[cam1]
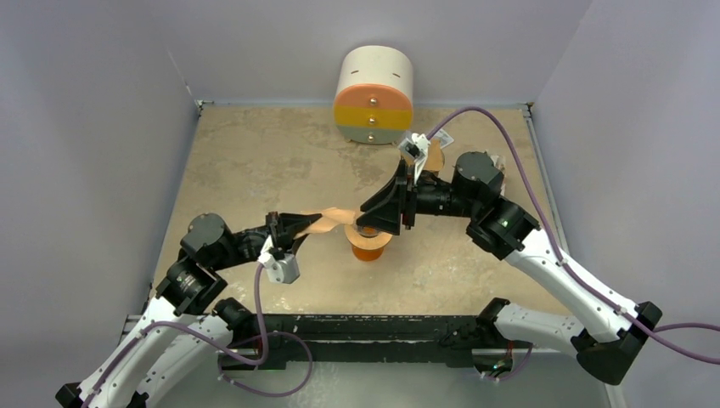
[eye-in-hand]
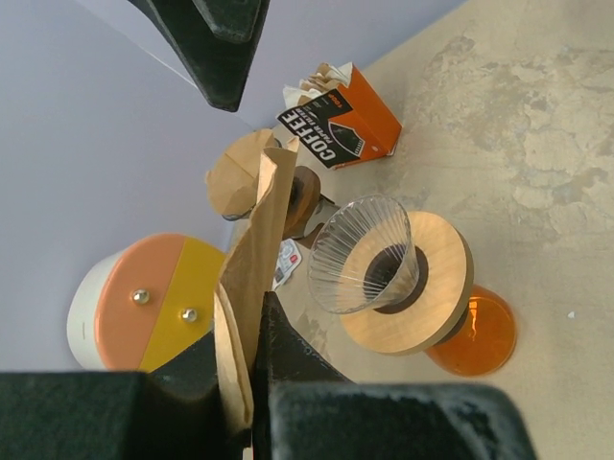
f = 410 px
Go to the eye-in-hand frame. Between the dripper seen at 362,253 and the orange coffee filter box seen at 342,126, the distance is 0.307 m.
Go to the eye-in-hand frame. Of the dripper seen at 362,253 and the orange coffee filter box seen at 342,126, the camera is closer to the dripper.
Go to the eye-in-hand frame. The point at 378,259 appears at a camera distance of 0.353 m.
